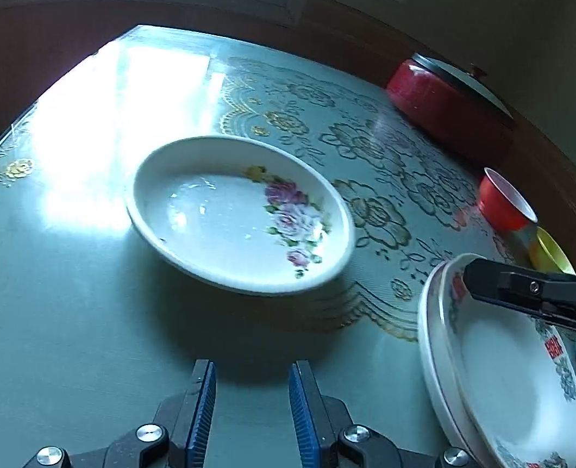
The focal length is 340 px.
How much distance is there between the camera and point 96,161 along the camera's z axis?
236mm

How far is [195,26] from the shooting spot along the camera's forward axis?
1.14 metres

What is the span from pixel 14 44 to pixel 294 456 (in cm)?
175.1

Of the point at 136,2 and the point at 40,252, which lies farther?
the point at 136,2

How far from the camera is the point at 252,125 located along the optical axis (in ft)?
1.20

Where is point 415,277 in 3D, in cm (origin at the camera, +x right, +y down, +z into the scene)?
(11.2, 3.5, 27.6)

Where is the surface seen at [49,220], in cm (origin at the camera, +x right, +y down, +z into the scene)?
(-15.5, -1.4, 17.9)

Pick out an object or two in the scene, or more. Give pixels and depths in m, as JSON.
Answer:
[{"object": "rose-patterned deep plate", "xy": [239, 214], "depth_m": 0.234}, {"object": "round table", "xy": [46, 314], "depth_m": 0.137}]

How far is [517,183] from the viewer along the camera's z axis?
1353 millimetres

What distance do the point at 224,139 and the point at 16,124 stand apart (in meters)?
0.22

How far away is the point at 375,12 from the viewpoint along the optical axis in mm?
1181

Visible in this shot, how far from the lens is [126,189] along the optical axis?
18.1cm

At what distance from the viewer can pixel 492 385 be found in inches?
8.19

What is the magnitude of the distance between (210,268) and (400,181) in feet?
0.98

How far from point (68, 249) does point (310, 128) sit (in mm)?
328

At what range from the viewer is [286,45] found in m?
1.26

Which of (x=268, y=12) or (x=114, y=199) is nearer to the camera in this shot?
(x=114, y=199)

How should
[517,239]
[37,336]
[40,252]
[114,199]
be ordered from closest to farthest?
[37,336]
[40,252]
[114,199]
[517,239]
